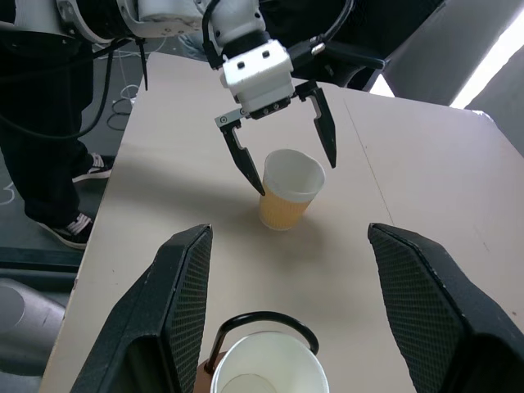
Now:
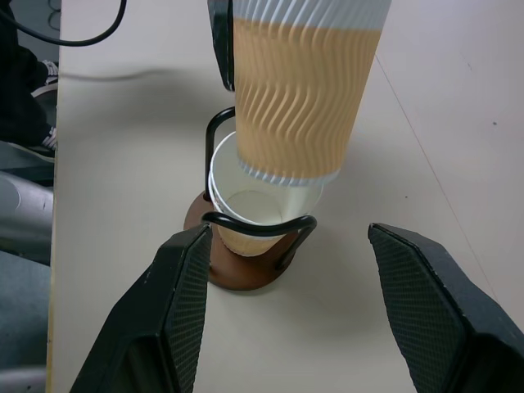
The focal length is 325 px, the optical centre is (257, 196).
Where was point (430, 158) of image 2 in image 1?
hidden
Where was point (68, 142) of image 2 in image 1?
[86, 279]
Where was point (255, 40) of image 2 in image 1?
moved
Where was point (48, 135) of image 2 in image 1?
[75, 220]
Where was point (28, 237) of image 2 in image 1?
[16, 354]
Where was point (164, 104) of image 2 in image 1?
hidden
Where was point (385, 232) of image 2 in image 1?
on the gripper
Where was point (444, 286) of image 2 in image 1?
on the gripper
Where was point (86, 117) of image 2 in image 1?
[110, 255]
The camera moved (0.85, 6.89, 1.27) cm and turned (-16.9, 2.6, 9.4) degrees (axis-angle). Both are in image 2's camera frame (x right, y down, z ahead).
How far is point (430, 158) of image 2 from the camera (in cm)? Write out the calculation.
Match in image 1: hidden, so can't triangulate
Estimated depth: about 37.6 cm
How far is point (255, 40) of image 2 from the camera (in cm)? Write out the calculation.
Match in image 1: it moved, so can't triangulate
Estimated depth: about 12.3 cm
